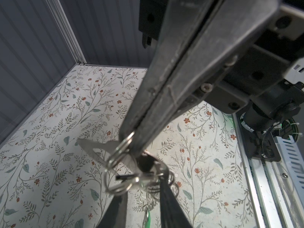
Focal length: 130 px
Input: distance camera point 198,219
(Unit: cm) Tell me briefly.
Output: The z-distance from the camera to point 198,219 is 26.9 cm.
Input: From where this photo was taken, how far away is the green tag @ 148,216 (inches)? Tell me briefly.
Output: The camera is separated from the green tag @ 148,216 by 10.6 in.
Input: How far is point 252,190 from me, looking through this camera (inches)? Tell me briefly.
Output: From where the picture was taken, point 252,190 is about 11.8 in away.
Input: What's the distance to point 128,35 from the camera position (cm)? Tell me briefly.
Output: Point 128,35 is at a depth of 57.4 cm.
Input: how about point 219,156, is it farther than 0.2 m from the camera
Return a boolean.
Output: true
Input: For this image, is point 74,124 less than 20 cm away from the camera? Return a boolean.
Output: false
